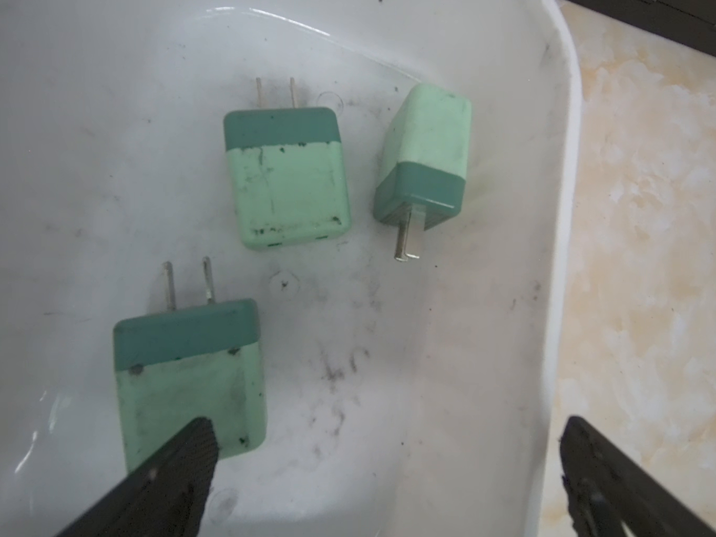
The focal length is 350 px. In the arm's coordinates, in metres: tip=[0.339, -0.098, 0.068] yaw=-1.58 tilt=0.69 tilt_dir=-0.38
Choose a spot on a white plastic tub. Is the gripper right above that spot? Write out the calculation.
White plastic tub: at (95, 48)
Spot straight below the gripper: (354, 391)
Error right in the picture ≈ -0.091 m
Error up in the picture ≈ 0.110 m
Picture right, in the arm's axes = (cos(yaw), sin(yaw)) = (cos(-1.58), sin(-1.58)) = (-0.009, -1.000)
Picture up, in the arm's axes = (-sin(yaw), cos(yaw)) = (1.000, -0.009)
Move = error right × picture right + error up × picture up = -0.091 × (-0.009, -1.000) + 0.110 × (1.000, -0.009) = (0.111, 0.090) m
Target = tip + move = (0.339, -0.098) + (0.111, 0.090) = (0.450, -0.008) m
Distance to move = √(0.111² + 0.090²) = 0.143 m
Lined up (within 0.02 m)? 0.143 ≥ 0.02, so no
